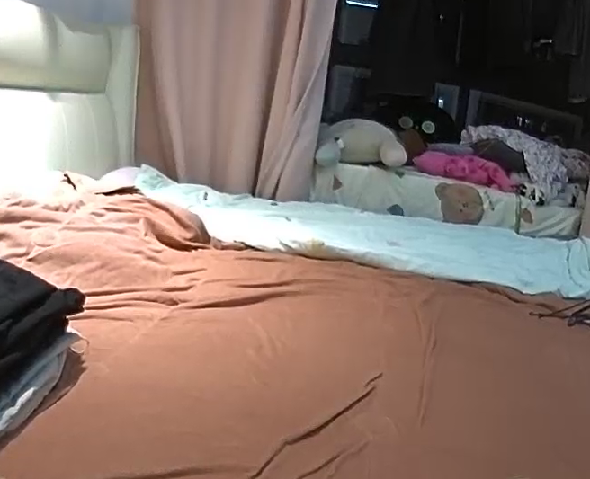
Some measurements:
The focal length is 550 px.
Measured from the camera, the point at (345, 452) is sixty centimetres away.
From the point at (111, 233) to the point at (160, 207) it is twenty-six centimetres.
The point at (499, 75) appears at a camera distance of two hundred forty-seven centimetres.
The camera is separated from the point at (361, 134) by two hundred ten centimetres.
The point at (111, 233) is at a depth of one hundred eleven centimetres.
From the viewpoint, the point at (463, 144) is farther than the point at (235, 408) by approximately one hundred seventy centimetres.
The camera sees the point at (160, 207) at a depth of one hundred thirty-six centimetres.
